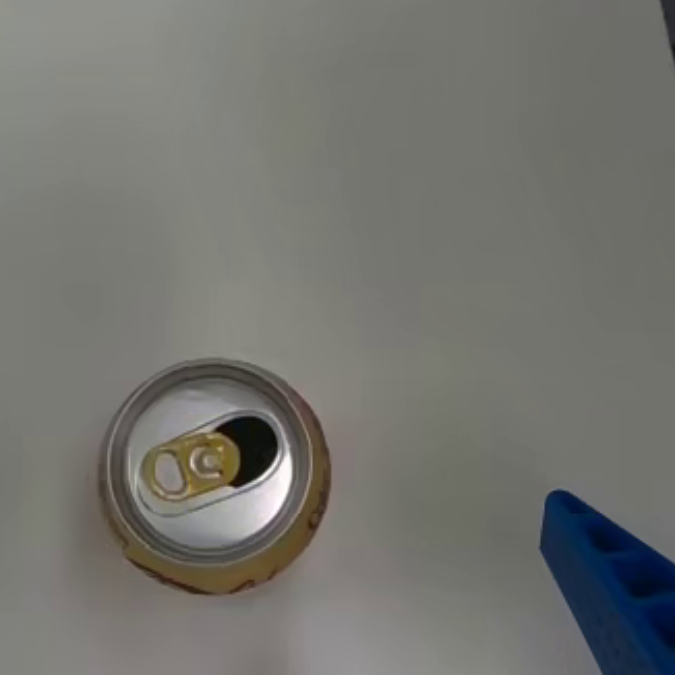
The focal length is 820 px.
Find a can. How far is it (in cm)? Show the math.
Location: (201, 477)
Edges: (215, 359), (215, 593)
Apparent size = 593 - 359 = 234 px
Physical size ≈ 6.2 cm
Distance = focal length × physical size / apparent size = 820 × 6.2 / 234 = 21.7 cm
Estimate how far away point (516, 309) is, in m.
0.362
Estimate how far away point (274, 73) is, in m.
0.414
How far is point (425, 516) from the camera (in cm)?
32.8
